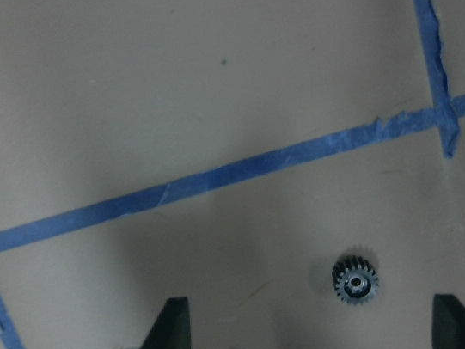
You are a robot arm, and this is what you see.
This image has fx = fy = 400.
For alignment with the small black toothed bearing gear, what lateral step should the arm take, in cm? Right by 2.5 centimetres.
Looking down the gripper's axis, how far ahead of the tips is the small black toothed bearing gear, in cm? Approx. 3.5 centimetres.
